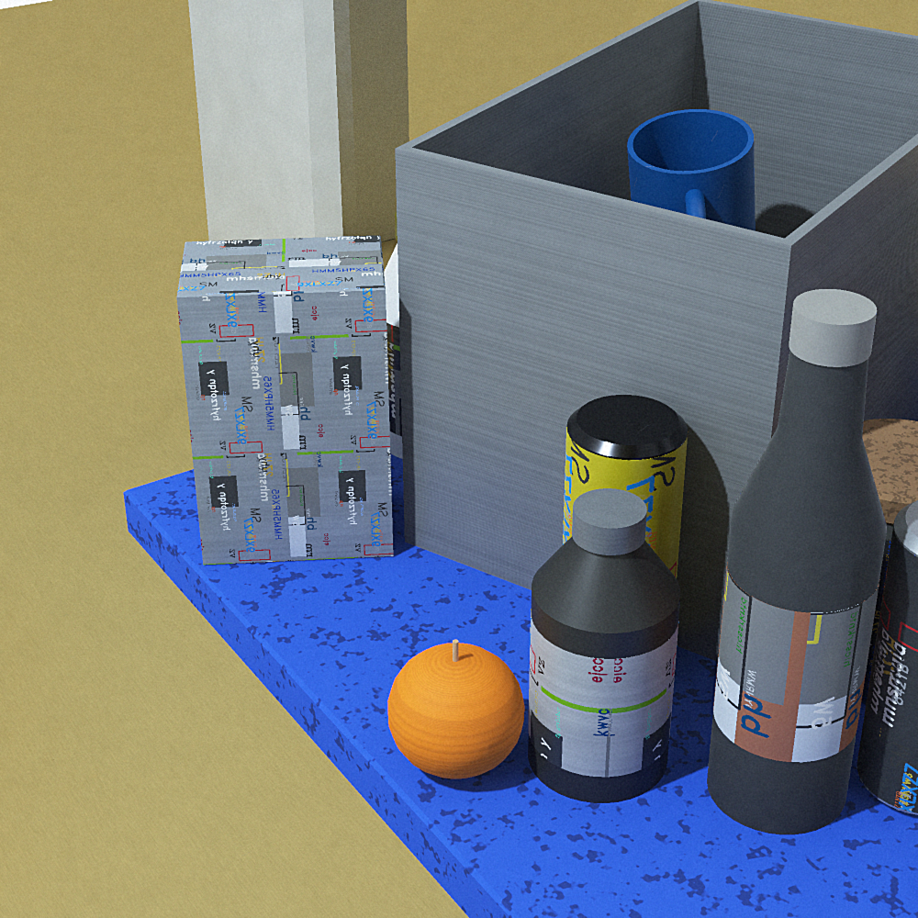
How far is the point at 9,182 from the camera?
12.661ft

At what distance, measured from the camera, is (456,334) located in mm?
817

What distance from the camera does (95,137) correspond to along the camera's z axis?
4.107 m

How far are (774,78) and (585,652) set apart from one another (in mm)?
445

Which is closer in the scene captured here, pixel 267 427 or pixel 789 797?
pixel 789 797

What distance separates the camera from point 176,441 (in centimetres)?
285.6

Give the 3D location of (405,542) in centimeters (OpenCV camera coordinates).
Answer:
(-2.9, 4.4, 90.1)

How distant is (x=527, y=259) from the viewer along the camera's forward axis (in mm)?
772

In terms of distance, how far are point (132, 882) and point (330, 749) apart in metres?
1.284

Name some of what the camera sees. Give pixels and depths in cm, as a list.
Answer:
- bottle [602,655]: 68.7 cm

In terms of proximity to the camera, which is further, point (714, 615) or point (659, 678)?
point (714, 615)

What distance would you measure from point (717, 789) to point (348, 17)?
276.6 centimetres

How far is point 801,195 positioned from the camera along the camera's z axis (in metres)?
1.010

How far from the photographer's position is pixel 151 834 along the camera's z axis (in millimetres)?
2050

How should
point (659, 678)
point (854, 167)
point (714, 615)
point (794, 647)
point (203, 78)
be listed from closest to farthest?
point (794, 647)
point (659, 678)
point (714, 615)
point (854, 167)
point (203, 78)

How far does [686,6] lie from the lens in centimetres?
98.4

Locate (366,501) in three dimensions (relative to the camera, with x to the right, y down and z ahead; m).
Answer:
(-0.047, 0.022, 0.870)

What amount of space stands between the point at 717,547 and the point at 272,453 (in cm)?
22.8
